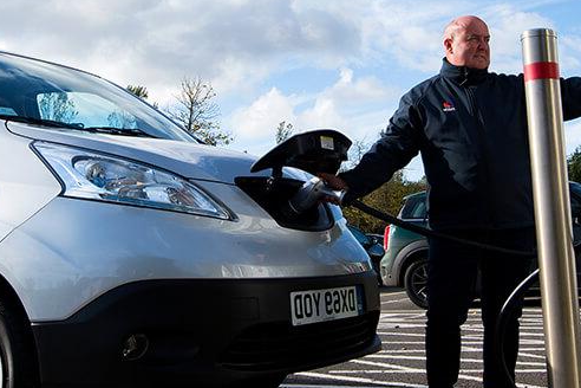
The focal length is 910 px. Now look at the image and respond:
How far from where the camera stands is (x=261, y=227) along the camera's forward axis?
3438mm

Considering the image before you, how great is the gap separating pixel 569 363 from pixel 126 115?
2477 millimetres

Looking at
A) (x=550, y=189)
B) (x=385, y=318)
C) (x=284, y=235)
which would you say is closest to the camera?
(x=550, y=189)

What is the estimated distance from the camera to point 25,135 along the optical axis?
3431mm

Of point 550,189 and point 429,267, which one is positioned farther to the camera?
point 429,267

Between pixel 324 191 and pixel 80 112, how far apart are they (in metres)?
1.25

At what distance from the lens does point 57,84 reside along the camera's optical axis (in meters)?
4.42

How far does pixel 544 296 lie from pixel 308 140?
1094 millimetres

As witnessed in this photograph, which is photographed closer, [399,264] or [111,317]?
[111,317]

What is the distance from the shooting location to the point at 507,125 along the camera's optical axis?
12.4 ft

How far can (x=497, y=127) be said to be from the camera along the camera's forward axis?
149 inches

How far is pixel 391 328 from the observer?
9.04m

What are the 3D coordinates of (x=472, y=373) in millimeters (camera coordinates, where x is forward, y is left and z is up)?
(5690, -1123, -1104)

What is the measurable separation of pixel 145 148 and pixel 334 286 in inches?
36.8

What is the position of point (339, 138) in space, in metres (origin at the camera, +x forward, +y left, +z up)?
(3.72, -0.20, 0.22)

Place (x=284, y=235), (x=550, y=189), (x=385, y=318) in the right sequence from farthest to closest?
1. (x=385, y=318)
2. (x=284, y=235)
3. (x=550, y=189)

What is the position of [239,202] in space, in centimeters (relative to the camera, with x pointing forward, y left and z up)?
(346, 20, -3)

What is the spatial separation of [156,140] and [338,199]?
0.83 m

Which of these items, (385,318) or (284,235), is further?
(385,318)

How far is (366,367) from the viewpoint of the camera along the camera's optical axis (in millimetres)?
6155

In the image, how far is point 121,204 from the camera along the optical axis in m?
3.17

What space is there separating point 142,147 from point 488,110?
143 cm

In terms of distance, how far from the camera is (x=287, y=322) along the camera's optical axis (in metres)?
3.38
